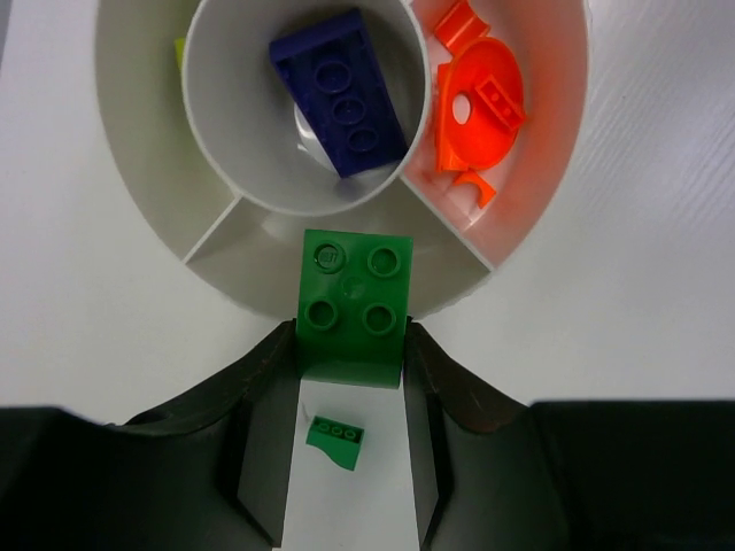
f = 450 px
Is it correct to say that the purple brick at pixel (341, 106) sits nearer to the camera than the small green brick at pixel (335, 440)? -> yes
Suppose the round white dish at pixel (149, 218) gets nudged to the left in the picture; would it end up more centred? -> no
